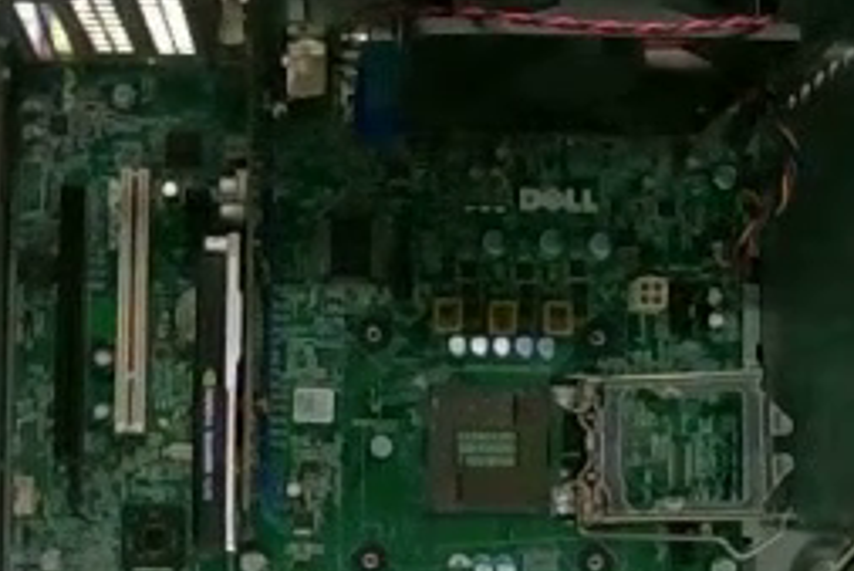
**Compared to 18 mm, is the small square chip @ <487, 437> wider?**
yes

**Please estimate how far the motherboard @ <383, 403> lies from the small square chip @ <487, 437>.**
approx. 36 mm

